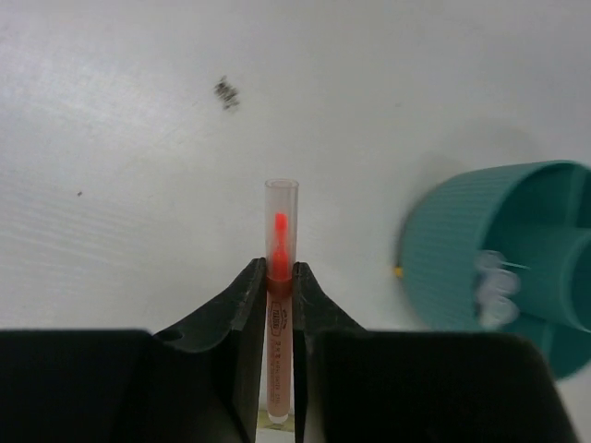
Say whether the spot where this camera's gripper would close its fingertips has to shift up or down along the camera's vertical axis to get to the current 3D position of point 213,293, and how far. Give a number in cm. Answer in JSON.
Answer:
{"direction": "down", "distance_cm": 3.0}

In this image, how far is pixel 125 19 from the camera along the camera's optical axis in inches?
8.96

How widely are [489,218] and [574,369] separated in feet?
0.438

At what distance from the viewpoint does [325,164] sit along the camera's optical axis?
27.6cm

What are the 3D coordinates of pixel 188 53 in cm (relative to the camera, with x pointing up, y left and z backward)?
(11.6, 6.9, -24.1)

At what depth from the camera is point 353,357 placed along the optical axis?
0.107 ft

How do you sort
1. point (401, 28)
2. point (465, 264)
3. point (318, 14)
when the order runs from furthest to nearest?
point (401, 28)
point (318, 14)
point (465, 264)

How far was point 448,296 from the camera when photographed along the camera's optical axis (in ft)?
0.760

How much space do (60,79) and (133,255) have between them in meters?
0.117

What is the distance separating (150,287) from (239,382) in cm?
18.7

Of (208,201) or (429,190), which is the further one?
(429,190)

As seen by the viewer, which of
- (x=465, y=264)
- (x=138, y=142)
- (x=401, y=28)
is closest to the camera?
(x=465, y=264)

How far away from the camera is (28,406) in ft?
0.098

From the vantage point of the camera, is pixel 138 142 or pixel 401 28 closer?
pixel 138 142

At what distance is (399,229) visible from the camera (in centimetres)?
30.0

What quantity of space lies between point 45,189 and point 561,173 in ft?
1.093

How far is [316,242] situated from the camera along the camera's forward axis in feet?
0.911

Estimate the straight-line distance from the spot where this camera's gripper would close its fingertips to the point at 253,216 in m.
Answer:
0.117

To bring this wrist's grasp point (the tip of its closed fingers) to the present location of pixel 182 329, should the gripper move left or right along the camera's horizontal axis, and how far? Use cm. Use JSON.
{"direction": "left", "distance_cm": 1.9}

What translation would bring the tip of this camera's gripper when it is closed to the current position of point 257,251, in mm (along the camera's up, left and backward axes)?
(-1, 20, -114)

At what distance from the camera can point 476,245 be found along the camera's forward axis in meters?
0.208

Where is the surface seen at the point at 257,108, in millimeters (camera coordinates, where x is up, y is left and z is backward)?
(85, 25, -257)

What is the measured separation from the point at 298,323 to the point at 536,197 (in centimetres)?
24.1

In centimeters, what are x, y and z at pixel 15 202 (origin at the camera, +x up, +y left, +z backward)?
(1.5, 16.7, -21.5)

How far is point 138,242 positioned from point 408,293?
202 millimetres

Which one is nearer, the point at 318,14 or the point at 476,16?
the point at 318,14

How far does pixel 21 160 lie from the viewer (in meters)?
0.215
